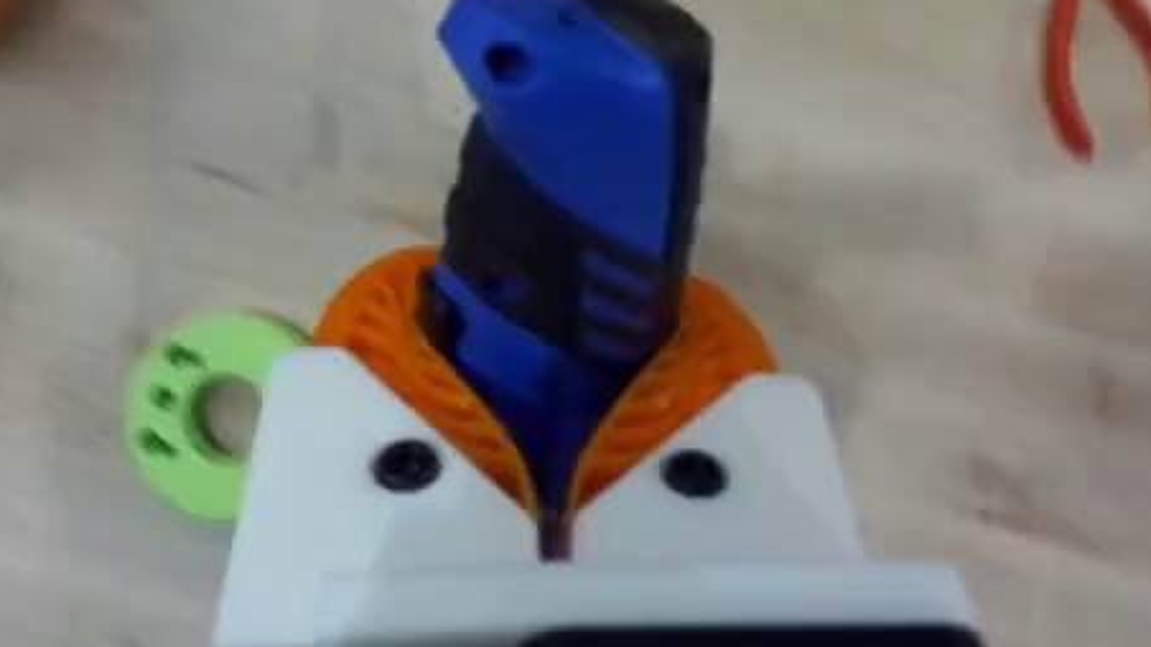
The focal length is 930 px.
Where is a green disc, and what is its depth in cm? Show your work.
Position in the image: (220, 350)
Edge pixels: (163, 498), (234, 315)
Span in pixels = sqrt((234 - 163)^2 + (498 - 315)^2) = 196 px
Physical span: about 8.5 cm
Depth = focal length * physical span / span in pixels = 930 * 8.5 / 196 = 40.3 cm
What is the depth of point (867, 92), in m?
0.426
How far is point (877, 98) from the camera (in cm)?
42.6
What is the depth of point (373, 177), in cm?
42.9
